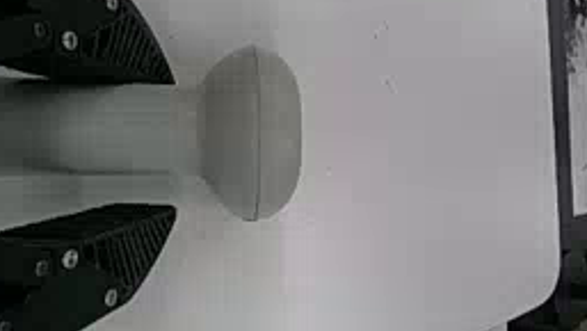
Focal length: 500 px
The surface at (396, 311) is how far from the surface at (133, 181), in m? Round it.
Approx. 0.18 meters
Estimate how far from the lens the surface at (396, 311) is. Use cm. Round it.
Approx. 31 centimeters
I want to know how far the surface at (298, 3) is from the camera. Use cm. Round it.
Approx. 27 centimeters
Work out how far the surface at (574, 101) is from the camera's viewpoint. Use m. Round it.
Approx. 2.06 meters
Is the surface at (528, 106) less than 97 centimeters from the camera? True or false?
True
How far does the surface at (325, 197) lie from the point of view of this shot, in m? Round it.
Approx. 0.28 meters
